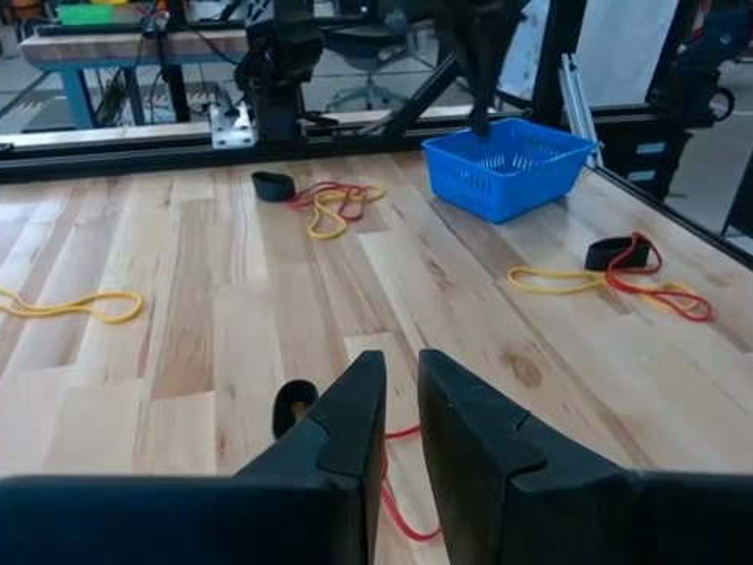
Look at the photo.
The blue basket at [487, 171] lies ahead of the gripper tips, along the gripper axis, by 14.9 inches.
Compared with the fingertips, the blue basket sits off to the side by 4.2 inches right.
